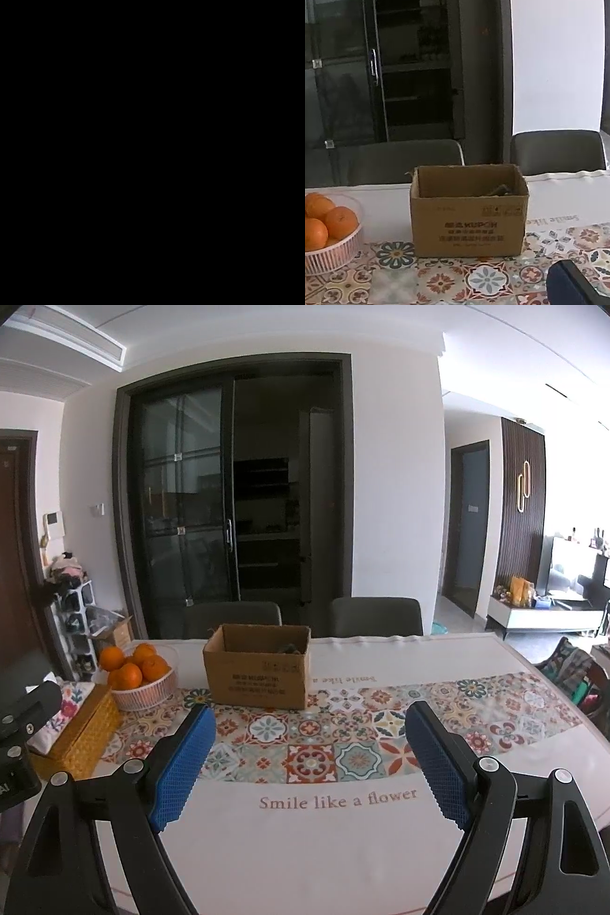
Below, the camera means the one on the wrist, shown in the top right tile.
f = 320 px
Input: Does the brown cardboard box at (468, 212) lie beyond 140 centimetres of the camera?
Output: No.
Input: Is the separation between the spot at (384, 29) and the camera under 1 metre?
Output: No.
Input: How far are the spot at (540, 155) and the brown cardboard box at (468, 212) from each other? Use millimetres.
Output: 538 millimetres.
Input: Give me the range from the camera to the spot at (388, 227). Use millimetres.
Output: 761 millimetres.
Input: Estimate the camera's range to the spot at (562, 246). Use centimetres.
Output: 68.0 centimetres.
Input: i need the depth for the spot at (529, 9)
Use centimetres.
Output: 158.7 centimetres.
